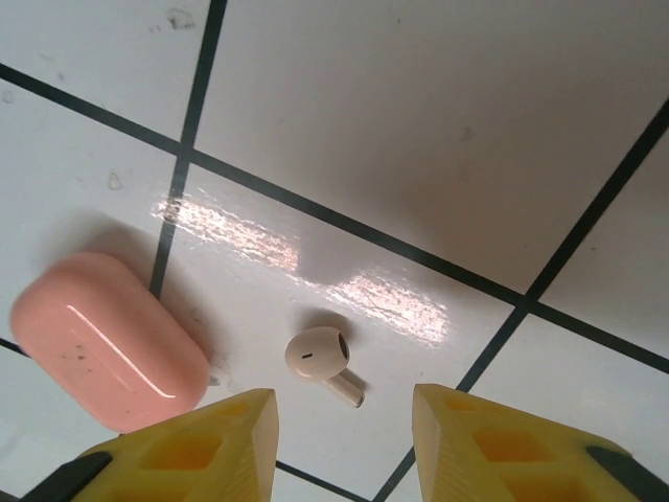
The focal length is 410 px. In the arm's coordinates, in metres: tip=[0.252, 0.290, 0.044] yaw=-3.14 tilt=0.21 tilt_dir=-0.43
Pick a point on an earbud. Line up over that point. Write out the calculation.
Earbud: pixel (317, 356)
Spot straight below the gripper: (362, 330)
Error right in the picture: about -0.012 m
Error up in the picture: about -0.003 m
Picture right, in the arm's axes = (cos(yaw), sin(yaw)) = (cos(-3.14), sin(-3.14)) = (-1.000, -0.002)
Picture up, in the arm's axes = (-sin(yaw), cos(yaw)) = (0.002, -1.000)
Move = error right * picture right + error up * picture up = -0.012 * (-1.000, -0.002) + (-0.003) * (0.002, -1.000) = (0.012, 0.003) m
Goal = tip + move = (0.252, 0.290) + (0.012, 0.003) = (0.264, 0.293) m
Length of the move = sqrt(0.012^2 + 0.003^2) = 0.012 m
Lined up already (within 0.02 m)? 0.012 < 0.02, so yes
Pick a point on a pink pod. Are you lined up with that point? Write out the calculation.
Pink pod: pixel (105, 340)
Spot straight below the gripper: (362, 330)
Error right in the picture: about -0.070 m
Error up in the picture: about 0.003 m
Picture right, in the arm's axes = (cos(yaw), sin(yaw)) = (cos(-3.14), sin(-3.14)) = (-1.000, -0.002)
Picture up, in the arm's axes = (-sin(yaw), cos(yaw)) = (0.002, -1.000)
Move = error right * picture right + error up * picture up = -0.070 * (-1.000, -0.002) + 0.003 * (0.002, -1.000) = (0.070, -0.003) m
Goal = tip + move = (0.252, 0.290) + (0.070, -0.003) = (0.322, 0.287) m
Length of the move = sqrt(0.070^2 + (-0.003)^2) = 0.070 m
Lined up (within 0.02 m)? 0.070 >= 0.02, so no
